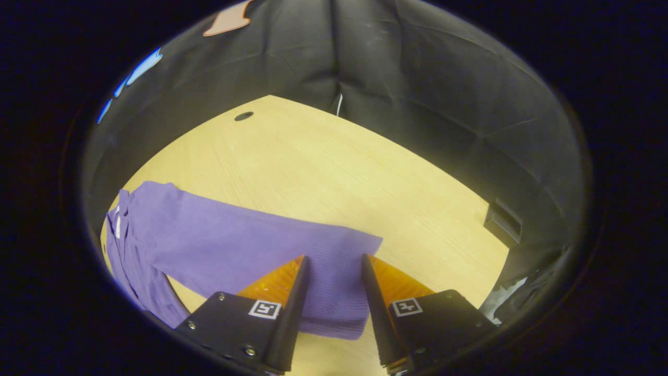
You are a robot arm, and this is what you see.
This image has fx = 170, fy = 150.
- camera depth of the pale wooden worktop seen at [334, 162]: 23.2 cm
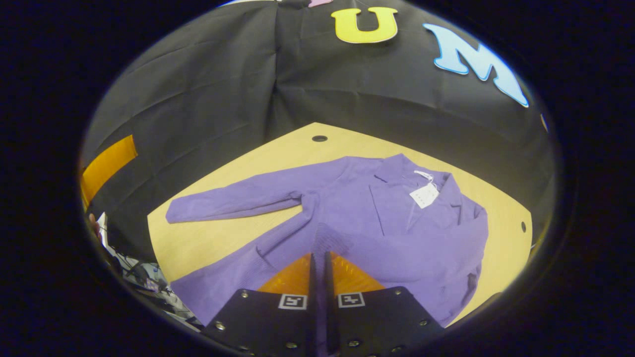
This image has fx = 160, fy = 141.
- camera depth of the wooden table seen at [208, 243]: 20.9 cm
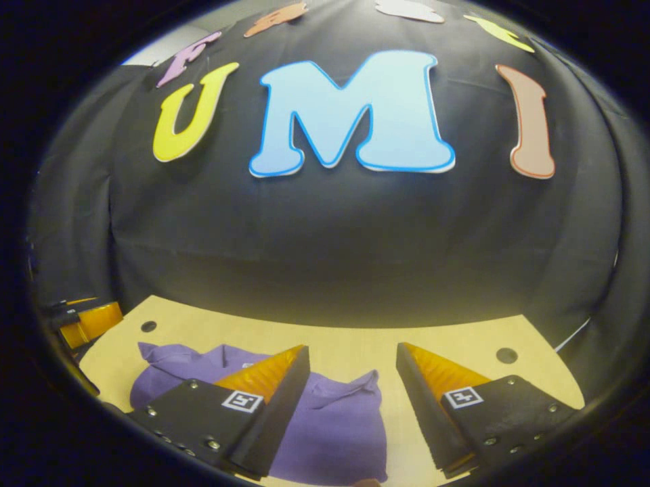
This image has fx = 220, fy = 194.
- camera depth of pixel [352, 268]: 36.7 cm
